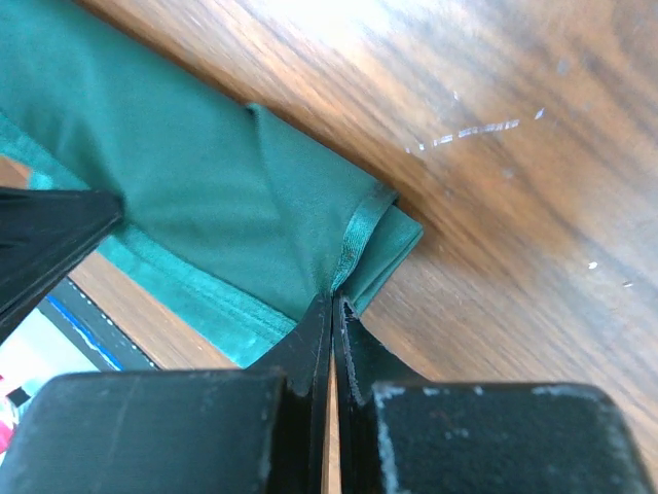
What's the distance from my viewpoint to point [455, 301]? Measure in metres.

Estimated at 0.164 m.

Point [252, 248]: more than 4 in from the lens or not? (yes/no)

Yes

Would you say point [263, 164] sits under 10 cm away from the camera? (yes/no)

No

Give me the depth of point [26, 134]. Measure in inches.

Depth: 8.1 in.

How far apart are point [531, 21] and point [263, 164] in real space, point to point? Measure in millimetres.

97 mm

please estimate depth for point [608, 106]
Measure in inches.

It's roughly 4.2 in from the lens.

